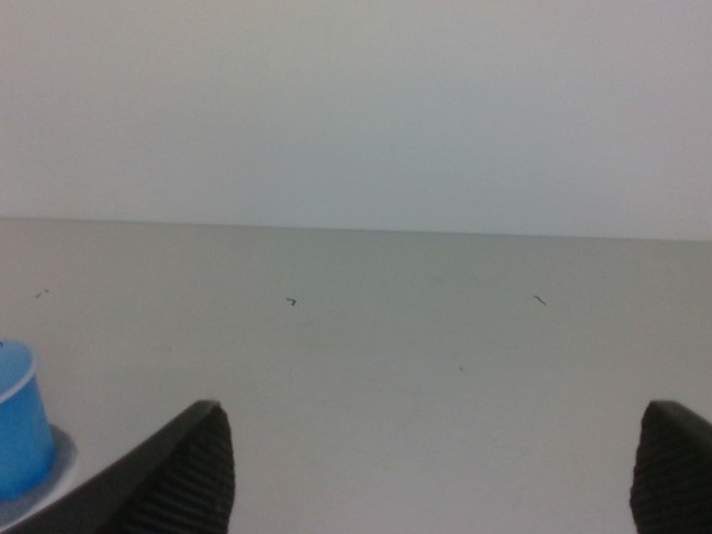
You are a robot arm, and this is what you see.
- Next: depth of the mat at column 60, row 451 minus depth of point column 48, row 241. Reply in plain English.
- I'd say -23.2 cm.
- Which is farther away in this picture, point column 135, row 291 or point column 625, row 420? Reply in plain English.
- The more distant is point column 135, row 291.
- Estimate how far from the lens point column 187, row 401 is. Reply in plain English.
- About 45.6 cm from the camera.
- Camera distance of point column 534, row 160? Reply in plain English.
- Maybe 61.4 cm.
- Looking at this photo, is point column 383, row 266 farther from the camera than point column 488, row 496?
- Yes
